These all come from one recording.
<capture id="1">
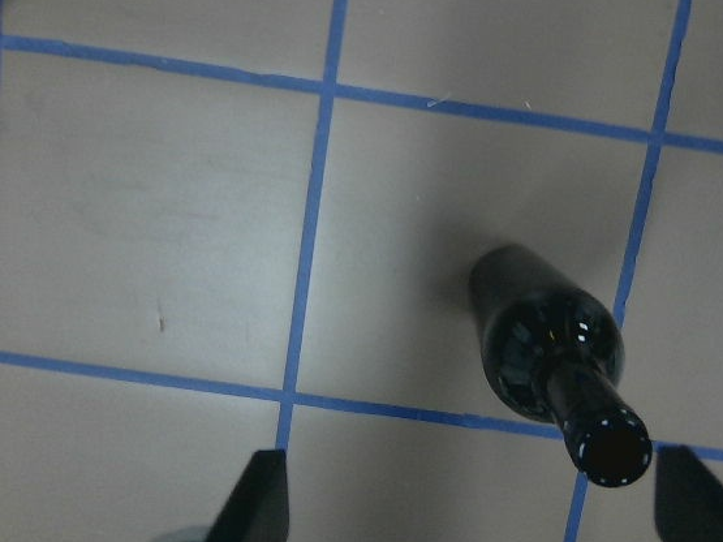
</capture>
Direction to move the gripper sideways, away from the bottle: left.
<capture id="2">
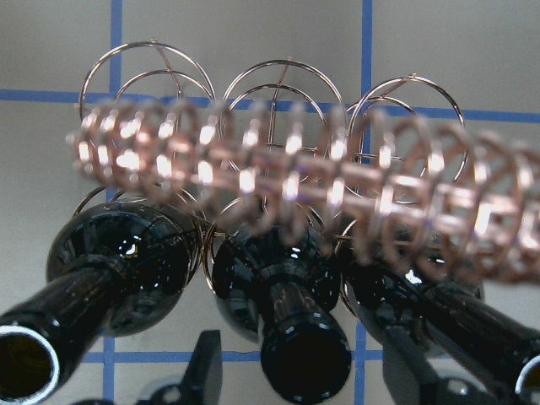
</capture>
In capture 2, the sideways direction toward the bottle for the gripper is left.
